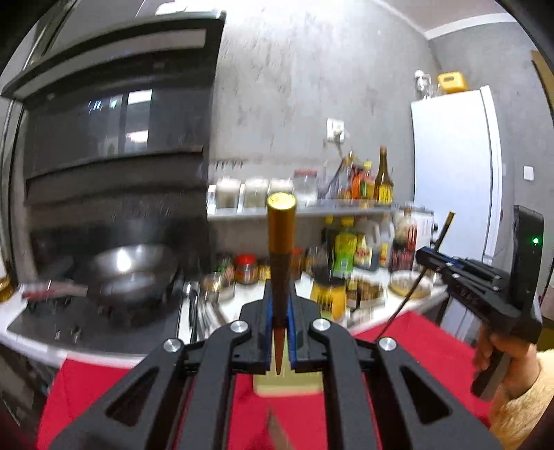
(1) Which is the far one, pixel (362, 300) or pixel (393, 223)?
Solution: pixel (393, 223)
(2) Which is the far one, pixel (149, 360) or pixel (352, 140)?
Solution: pixel (352, 140)
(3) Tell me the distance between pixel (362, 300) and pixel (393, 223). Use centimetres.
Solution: 46.3 centimeters
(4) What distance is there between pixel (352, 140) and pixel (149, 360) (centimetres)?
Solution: 100.4 centimeters
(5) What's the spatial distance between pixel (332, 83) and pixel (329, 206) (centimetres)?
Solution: 58.0 centimeters
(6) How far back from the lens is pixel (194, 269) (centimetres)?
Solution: 75.9 centimeters
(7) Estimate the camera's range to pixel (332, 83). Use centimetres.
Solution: 76.6 centimeters
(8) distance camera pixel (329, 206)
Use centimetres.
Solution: 74.8 centimeters
